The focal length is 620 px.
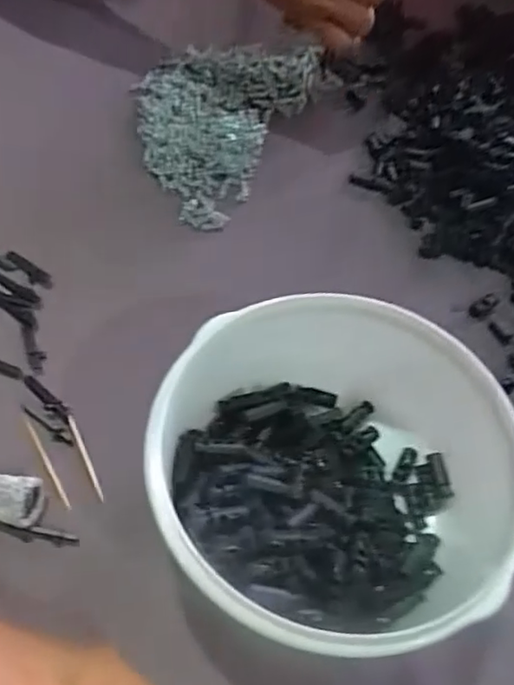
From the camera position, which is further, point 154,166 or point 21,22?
point 21,22

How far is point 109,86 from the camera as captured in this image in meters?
0.498

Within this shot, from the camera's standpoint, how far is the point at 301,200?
17.52 inches

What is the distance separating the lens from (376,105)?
50.2 centimetres

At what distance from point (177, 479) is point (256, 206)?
21.6cm

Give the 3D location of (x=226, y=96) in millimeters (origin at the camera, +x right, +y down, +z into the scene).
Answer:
(-24, -173, 481)

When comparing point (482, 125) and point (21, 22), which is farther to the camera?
point (21, 22)

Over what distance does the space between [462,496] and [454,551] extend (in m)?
0.030

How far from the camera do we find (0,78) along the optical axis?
1.655 ft

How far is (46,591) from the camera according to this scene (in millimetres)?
291

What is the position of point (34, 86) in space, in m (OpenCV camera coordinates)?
(-0.174, -0.192, 0.503)

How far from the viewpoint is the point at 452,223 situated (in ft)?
1.428

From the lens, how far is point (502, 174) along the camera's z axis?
434 millimetres

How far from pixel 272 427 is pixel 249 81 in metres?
0.287

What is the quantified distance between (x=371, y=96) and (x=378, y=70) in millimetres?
24

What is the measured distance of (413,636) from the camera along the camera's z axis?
0.225m

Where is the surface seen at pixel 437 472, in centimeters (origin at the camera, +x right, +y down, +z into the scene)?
(9.4, 7.1, 32.5)

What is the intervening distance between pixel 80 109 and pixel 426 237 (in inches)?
10.77

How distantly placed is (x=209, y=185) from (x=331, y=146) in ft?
0.322

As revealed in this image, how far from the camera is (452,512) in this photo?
1.077 ft
